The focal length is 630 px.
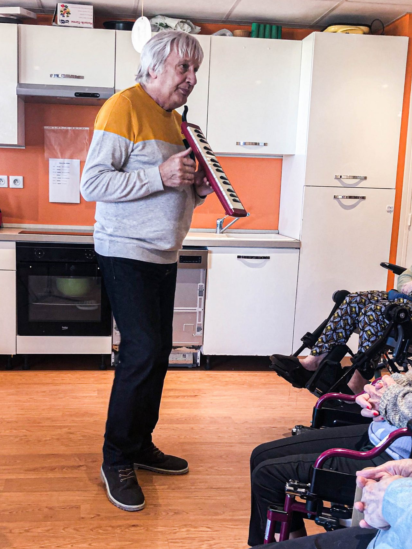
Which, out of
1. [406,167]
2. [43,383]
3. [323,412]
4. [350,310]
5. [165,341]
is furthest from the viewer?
[406,167]

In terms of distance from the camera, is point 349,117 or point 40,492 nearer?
point 40,492

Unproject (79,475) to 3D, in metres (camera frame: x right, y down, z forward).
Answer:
(-0.49, 0.78, 2.39)

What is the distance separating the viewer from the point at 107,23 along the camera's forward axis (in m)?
4.03

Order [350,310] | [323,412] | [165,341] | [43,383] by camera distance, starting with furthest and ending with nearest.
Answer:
[43,383] > [350,310] > [165,341] > [323,412]

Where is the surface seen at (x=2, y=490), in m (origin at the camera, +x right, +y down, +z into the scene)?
(-0.75, 0.79, 2.22)

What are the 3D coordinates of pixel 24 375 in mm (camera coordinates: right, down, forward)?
(-1101, 609, 3721)

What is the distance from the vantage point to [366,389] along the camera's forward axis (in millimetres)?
1649

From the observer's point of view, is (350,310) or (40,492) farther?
(350,310)

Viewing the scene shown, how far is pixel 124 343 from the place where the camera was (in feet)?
7.19

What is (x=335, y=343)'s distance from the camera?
9.17 feet

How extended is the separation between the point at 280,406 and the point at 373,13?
2566 mm

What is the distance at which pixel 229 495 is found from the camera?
228 cm

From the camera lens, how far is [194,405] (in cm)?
327

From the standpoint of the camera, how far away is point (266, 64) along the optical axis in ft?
13.6

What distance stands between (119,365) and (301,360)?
3.46 ft

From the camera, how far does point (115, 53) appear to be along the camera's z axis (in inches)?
156

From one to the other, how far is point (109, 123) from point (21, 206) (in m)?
2.45

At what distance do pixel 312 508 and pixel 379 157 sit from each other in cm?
319

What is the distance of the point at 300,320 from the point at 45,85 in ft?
7.23

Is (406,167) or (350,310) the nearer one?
(350,310)

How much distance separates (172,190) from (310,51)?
230 cm

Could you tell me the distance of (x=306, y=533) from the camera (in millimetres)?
1792
